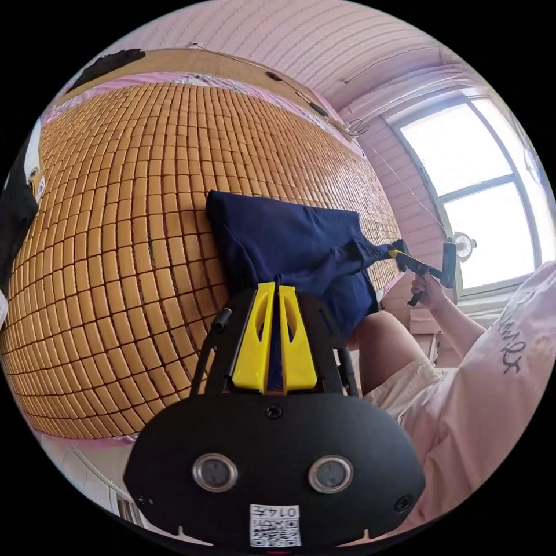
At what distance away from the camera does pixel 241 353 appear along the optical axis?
7.1 cm

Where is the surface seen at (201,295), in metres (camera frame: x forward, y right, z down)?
(0.205, -0.106, 0.015)

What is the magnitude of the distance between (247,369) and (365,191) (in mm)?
898

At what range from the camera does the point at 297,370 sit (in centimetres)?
6.5

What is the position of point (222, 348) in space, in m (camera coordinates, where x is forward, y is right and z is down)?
(0.071, -0.028, 0.031)

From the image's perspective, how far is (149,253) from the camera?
0.17 m

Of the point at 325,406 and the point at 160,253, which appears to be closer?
the point at 325,406

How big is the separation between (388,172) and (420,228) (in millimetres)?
644

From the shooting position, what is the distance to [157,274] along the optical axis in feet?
0.56

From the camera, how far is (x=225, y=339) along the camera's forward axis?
75 millimetres

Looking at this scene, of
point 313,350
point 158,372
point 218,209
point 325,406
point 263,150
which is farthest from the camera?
point 263,150

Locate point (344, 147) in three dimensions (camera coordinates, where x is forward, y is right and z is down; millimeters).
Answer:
(676, 356, -757)

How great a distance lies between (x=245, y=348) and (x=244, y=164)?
13.95 inches

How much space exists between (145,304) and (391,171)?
1980 millimetres

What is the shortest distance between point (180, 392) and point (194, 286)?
0.14m

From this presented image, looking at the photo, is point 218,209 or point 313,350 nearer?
point 313,350

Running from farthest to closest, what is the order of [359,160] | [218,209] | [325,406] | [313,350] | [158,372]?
[359,160]
[218,209]
[158,372]
[313,350]
[325,406]

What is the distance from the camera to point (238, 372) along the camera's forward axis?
0.06 m

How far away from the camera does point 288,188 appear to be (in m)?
0.34

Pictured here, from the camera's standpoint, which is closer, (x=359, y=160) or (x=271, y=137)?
(x=271, y=137)

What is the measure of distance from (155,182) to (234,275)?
19.7 cm

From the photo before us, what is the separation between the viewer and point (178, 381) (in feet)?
0.53

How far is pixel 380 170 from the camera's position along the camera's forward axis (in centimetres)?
124.3
